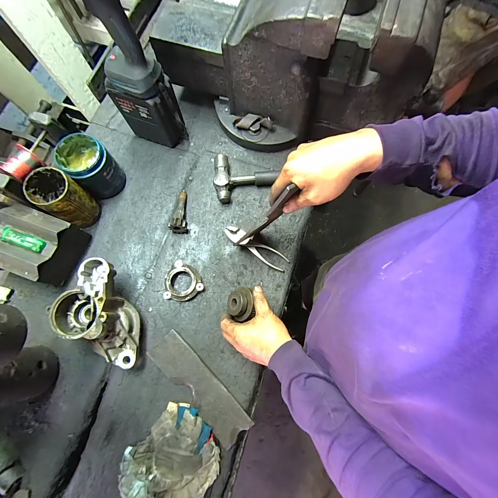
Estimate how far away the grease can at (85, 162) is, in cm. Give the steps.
Opposite edges: (60, 139), (122, 190)
Physical span ≈ 16.8 cm
Apparent span = √((122 − 60)² + (190 − 139)²) = 80 px
Focal length ≈ 240 px
Depth = focal length × physical span ÷ apparent span = 240 × 16.8 ÷ 80 = 50.4 cm
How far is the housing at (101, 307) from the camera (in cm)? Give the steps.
Opposite edges: (49, 309), (138, 357)
Physical span ≈ 18.6 cm
Apparent span = √((138 − 49)² + (357 − 309)²) = 101 px
Depth = focal length × physical span ÷ apparent span = 240 × 18.6 ÷ 101 = 44.2 cm
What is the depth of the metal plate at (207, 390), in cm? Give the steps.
Opposite edges: (160, 339), (238, 434)
Physical span ≈ 23.3 cm
Apparent span = √((238 − 160)² + (434 − 339)²) = 123 px
Depth = focal length × physical span ÷ apparent span = 240 × 23.3 ÷ 123 = 45.5 cm
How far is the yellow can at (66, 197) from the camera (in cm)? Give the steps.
Opposite edges: (28, 175), (95, 224)
Physical span ≈ 16.6 cm
Apparent span = √((95 − 28)² + (224 − 175)²) = 83 px
Depth = focal length × physical span ÷ apparent span = 240 × 16.6 ÷ 83 = 48.0 cm
